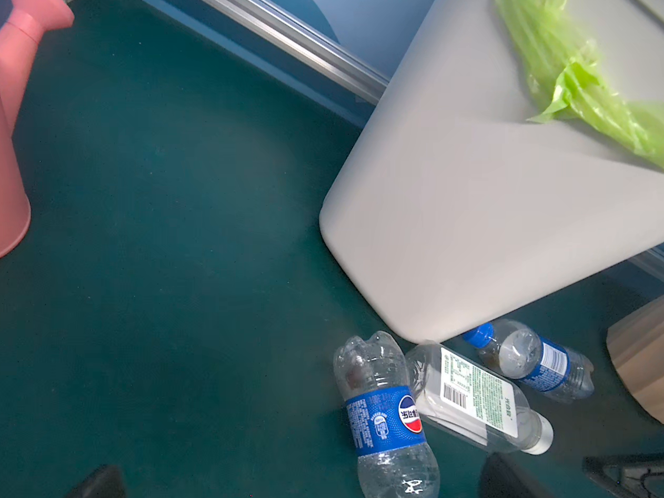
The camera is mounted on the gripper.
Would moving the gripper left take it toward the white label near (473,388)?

no

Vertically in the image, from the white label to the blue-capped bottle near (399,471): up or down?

down

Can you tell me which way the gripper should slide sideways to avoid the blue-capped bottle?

left

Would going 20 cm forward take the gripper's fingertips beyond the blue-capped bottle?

yes

